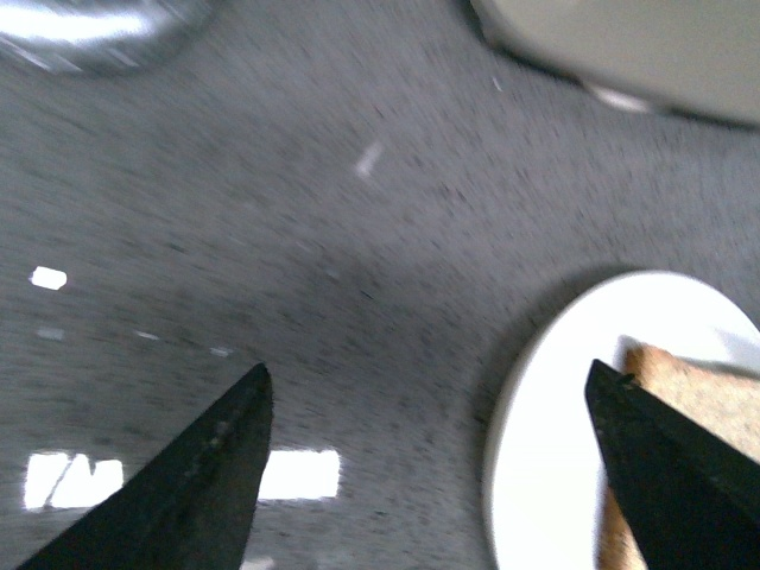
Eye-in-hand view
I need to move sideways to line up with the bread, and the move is 16 centimeters to the right.
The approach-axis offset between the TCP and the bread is 10 centimeters.
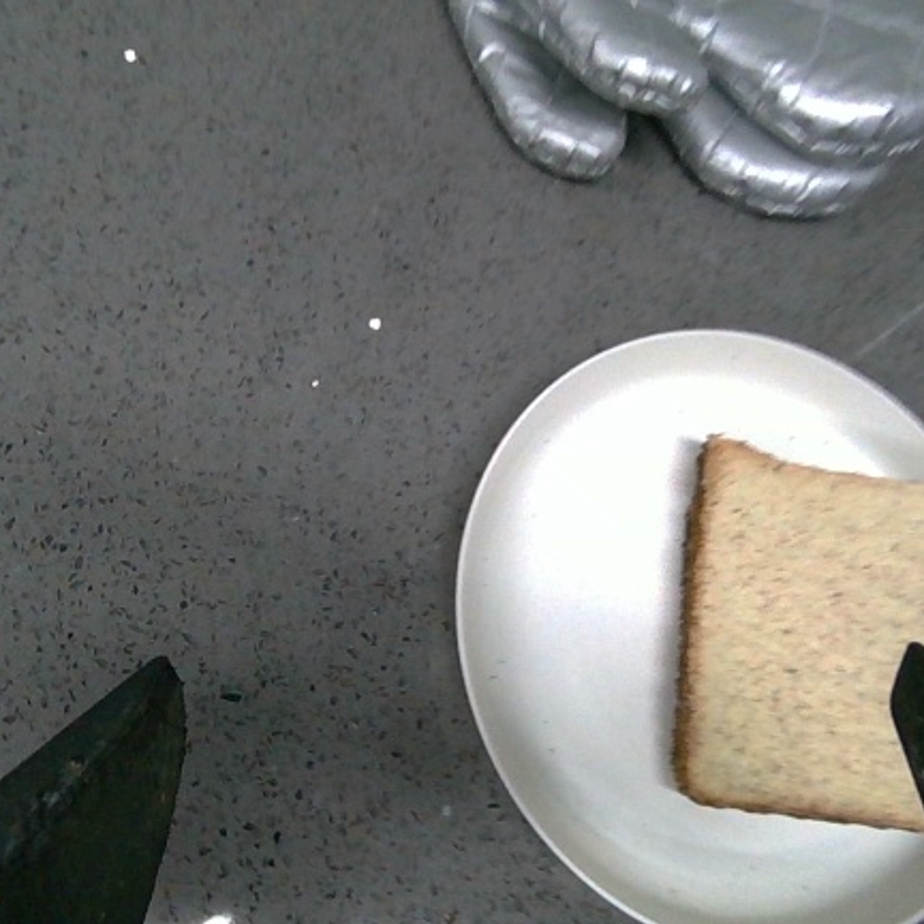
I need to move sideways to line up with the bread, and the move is 10 centimeters to the right.
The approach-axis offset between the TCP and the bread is 14 centimeters.
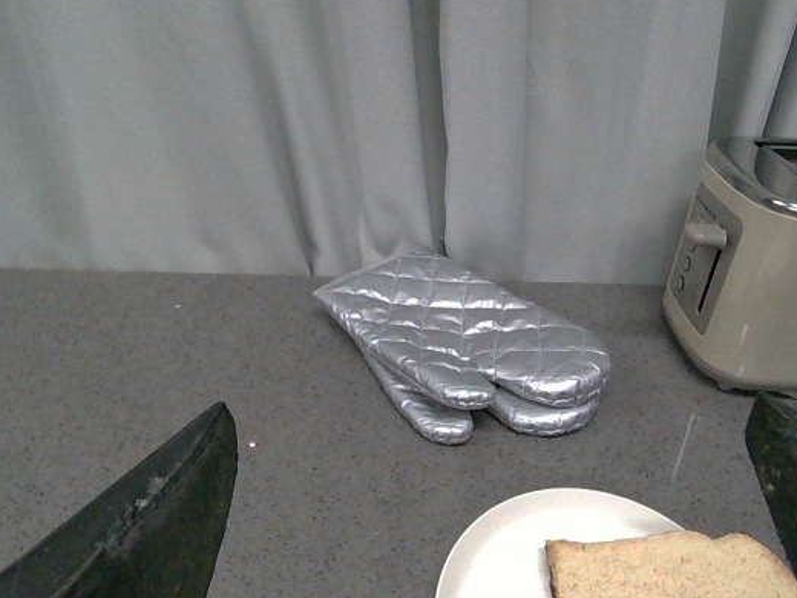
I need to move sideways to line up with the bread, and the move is 14 centimeters to the right.
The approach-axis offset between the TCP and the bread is 14 centimeters.
